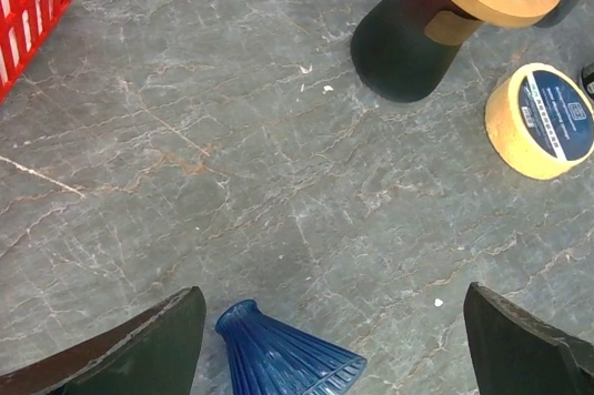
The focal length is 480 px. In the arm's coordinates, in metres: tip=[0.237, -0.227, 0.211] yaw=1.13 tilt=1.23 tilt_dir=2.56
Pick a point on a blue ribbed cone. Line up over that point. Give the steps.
Blue ribbed cone: at (284, 377)
Where the gripper would land: (239, 349)
Gap right in the picture ≈ 0.022 m
Gap up in the picture ≈ -0.017 m
Picture right, in the arm's axes = (cos(yaw), sin(yaw)) = (cos(1.13), sin(1.13)) = (0.427, 0.904)
Picture up, in the arm's axes = (-sin(yaw), cos(yaw)) = (-0.904, 0.427)
Move = gap right × picture right + gap up × picture up = 0.022 × (0.427, 0.904) + (-0.017) × (-0.904, 0.427) = (0.025, 0.013) m
New position = tip + move = (0.237, -0.227) + (0.025, 0.013) = (0.262, -0.214) m
Length of the move = √(0.025² + 0.013²) = 0.028 m
Lined up to begin with (within 0.02 m)? 0.028 ≥ 0.02, so no
